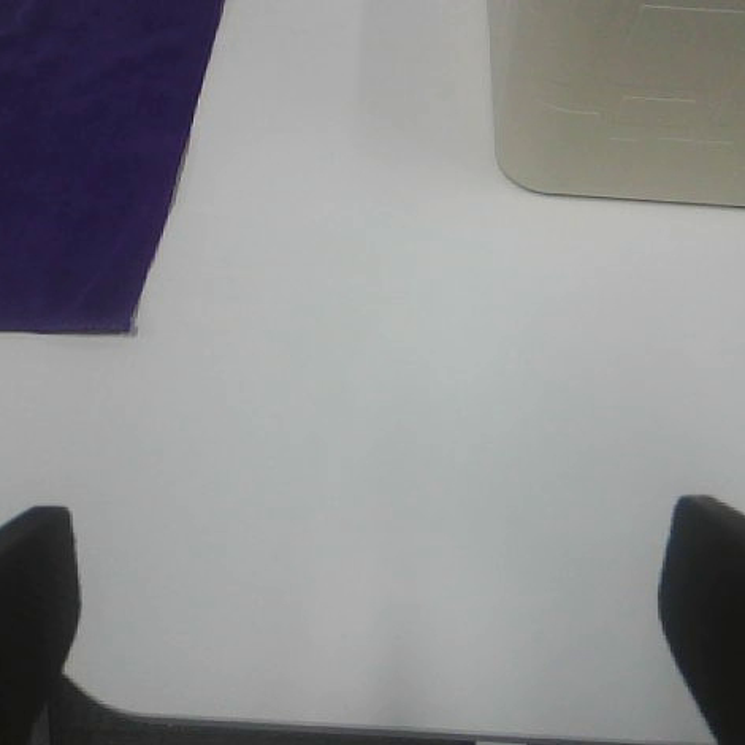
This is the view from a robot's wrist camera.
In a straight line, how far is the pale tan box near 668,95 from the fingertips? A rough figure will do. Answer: It measures 0.35 m.
